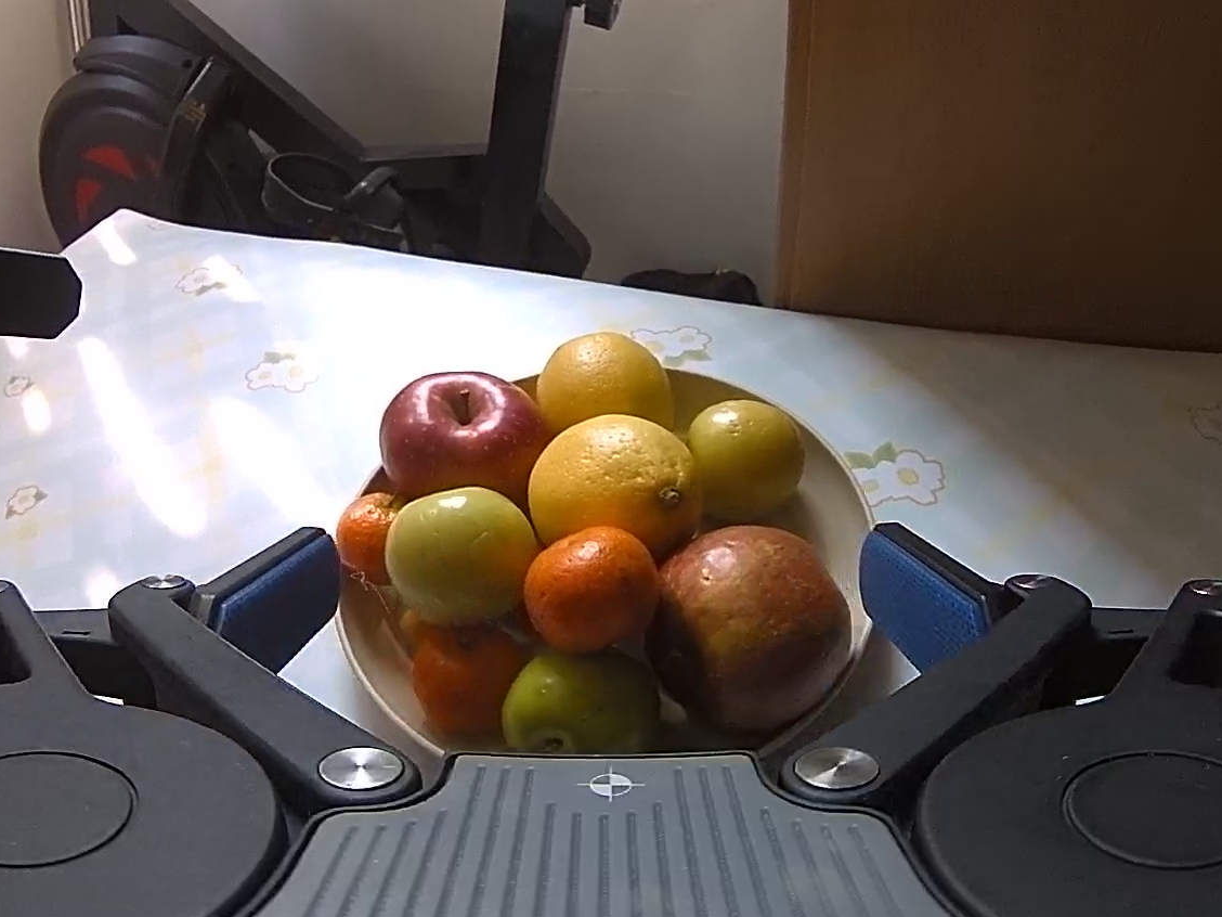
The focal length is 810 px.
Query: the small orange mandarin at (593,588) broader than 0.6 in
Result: yes
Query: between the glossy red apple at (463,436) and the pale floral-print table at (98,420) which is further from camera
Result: the pale floral-print table
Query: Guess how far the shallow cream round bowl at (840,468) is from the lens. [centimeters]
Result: 30.2 cm
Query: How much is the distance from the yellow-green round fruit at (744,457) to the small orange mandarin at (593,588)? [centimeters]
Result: 10.4 cm
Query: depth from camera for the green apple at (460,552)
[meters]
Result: 0.231 m
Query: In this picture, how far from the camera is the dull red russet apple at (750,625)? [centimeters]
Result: 21.2 cm
